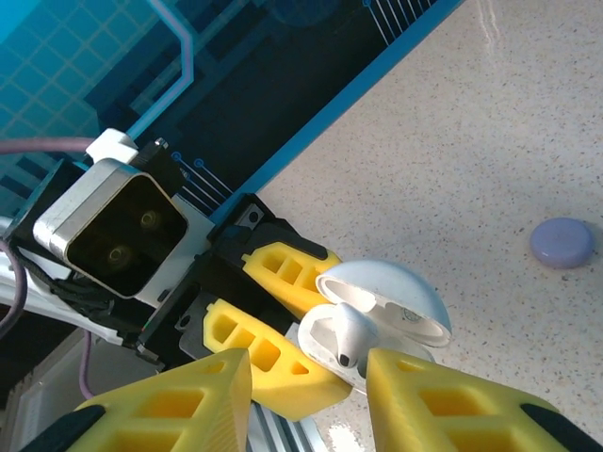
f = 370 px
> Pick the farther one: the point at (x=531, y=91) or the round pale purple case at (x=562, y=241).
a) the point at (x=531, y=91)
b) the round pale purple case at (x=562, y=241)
a
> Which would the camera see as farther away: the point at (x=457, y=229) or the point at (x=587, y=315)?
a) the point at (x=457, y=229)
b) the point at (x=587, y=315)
a
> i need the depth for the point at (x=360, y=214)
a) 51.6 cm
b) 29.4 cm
a
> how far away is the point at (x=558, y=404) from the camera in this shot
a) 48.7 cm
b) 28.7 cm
b
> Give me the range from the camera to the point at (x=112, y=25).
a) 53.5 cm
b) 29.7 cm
a
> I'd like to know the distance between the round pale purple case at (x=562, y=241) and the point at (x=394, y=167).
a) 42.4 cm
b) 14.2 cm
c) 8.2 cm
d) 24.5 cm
d
